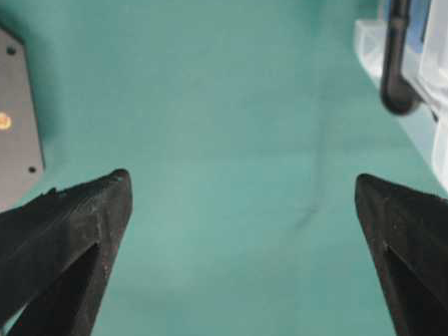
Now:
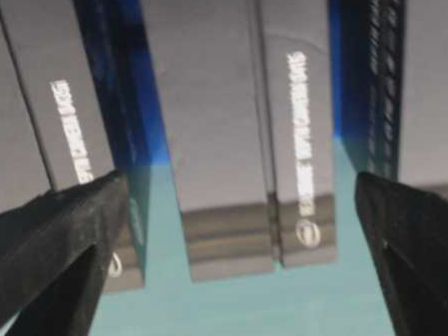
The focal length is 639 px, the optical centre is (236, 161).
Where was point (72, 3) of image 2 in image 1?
out of view
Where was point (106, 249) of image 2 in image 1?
on the gripper
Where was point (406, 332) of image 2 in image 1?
on the gripper
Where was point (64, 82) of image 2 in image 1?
out of view
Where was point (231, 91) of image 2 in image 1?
out of view
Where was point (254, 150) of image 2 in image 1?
out of view
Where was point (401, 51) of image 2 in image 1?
out of view
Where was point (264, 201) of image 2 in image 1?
out of view
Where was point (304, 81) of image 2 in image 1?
out of view
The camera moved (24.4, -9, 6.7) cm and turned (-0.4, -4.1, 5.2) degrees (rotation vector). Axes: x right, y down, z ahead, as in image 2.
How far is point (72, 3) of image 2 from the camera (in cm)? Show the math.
Match in image 1: out of view, so can't triangulate
Depth by eye ~ 18.6 cm
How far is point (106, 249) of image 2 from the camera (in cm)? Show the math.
Match in image 1: it moves with the camera, so can't triangulate
Depth by eye ~ 15.9 cm
